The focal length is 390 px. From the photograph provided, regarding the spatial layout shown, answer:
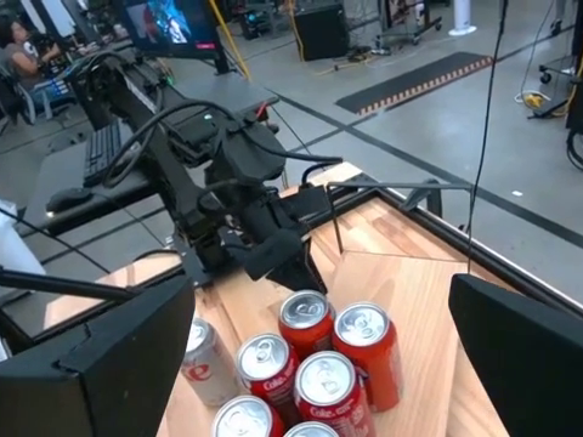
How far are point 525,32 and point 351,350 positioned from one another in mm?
4544

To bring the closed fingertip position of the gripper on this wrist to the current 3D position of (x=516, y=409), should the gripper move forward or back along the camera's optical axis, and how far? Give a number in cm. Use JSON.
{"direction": "back", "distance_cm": 2.8}

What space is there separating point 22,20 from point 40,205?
428.7 cm

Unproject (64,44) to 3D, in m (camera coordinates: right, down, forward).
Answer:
(-2.423, -1.865, 4.171)

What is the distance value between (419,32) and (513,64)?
1428 mm

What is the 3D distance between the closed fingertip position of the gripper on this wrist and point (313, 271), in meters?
0.39

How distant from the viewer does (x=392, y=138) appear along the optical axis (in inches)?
110.82

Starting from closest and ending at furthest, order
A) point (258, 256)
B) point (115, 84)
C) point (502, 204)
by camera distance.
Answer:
point (258, 256) < point (115, 84) < point (502, 204)

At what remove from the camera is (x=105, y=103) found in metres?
0.58

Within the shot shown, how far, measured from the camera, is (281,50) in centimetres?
541.8

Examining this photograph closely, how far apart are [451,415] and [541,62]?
3.65 meters

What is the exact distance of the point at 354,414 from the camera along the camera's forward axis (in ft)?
1.14

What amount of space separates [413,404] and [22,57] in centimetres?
513.2

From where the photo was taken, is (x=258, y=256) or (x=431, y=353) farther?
(x=431, y=353)

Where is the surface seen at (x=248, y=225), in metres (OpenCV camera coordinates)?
(-0.050, 0.008, 0.458)

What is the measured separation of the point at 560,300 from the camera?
526 millimetres

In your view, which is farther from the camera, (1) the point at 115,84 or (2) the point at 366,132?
(2) the point at 366,132

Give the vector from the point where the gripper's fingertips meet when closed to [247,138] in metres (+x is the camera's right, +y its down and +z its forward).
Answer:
(-0.056, -0.102, 0.301)

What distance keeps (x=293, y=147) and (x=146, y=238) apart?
1.31 metres

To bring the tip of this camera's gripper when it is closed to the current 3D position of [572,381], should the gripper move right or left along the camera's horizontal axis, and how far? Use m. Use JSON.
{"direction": "right", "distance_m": 0.038}

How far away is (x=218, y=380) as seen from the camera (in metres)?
0.51

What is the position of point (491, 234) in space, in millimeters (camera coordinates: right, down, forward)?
(936, 77, 1835)

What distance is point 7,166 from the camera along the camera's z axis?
3.97m

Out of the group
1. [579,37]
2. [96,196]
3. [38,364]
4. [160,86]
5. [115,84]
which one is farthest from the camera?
[579,37]

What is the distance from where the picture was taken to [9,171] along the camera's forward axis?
3.85 m

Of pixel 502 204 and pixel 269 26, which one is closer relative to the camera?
pixel 502 204

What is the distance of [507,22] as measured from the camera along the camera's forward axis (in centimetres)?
419.9
